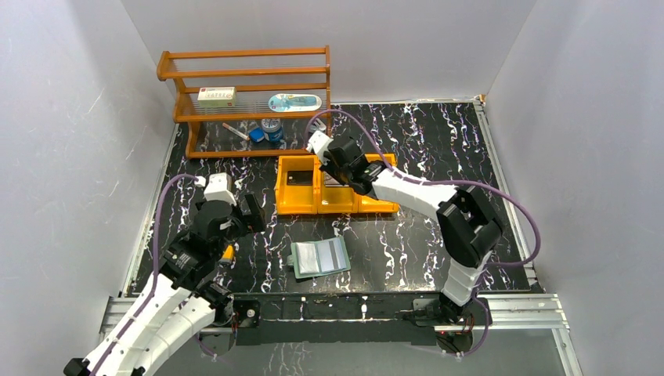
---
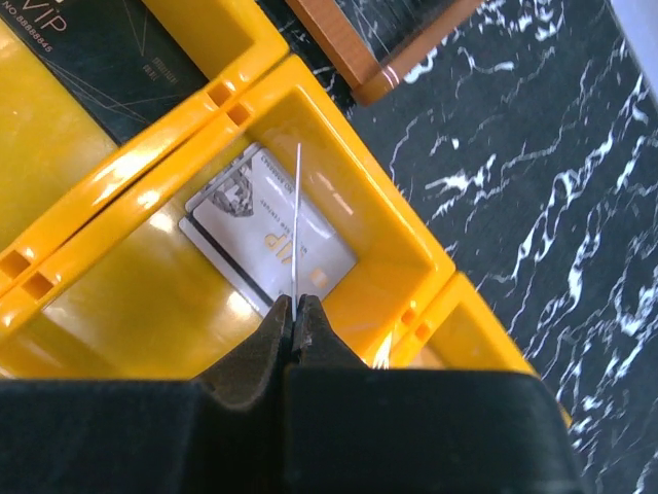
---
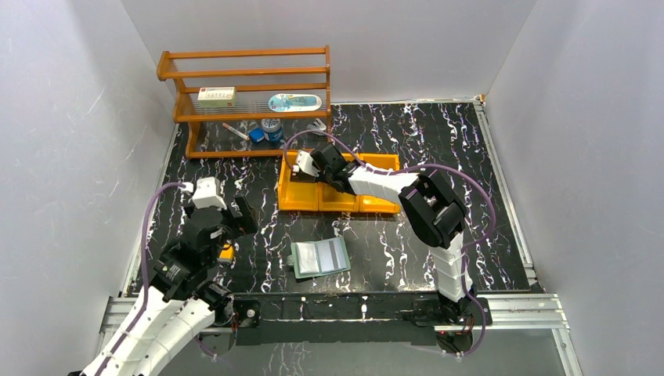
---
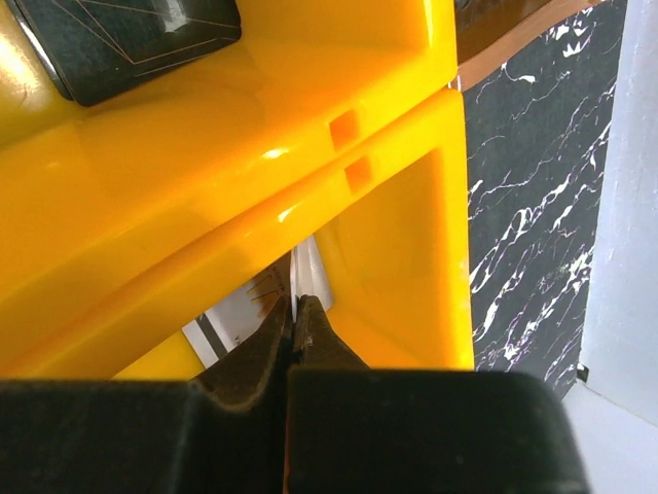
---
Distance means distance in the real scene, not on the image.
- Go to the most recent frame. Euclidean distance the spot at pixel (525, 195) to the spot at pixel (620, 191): 177 millimeters
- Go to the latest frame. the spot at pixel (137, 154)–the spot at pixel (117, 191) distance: 13 millimeters
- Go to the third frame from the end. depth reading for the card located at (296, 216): 242 millimeters
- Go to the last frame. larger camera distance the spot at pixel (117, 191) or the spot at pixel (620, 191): The spot at pixel (620, 191)
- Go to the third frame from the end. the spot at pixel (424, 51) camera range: 240 millimeters
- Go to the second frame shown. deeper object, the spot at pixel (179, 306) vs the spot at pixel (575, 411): The spot at pixel (575, 411)
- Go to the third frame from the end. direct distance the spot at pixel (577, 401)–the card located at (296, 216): 288 millimeters
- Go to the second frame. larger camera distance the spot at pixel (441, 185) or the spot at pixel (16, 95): The spot at pixel (441, 185)
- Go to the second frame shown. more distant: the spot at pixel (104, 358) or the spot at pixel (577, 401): The spot at pixel (577, 401)
